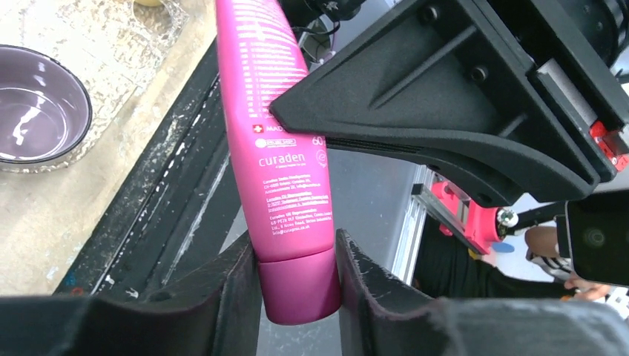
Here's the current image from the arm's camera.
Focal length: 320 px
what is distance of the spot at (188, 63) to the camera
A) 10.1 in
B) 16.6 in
B) 16.6 in

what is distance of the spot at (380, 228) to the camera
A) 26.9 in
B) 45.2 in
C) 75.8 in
A) 26.9 in

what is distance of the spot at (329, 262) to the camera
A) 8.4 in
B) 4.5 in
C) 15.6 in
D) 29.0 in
B) 4.5 in

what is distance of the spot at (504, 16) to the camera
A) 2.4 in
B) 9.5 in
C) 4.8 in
C) 4.8 in

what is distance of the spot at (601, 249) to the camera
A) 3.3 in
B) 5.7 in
B) 5.7 in

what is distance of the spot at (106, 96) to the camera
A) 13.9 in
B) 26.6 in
A) 13.9 in

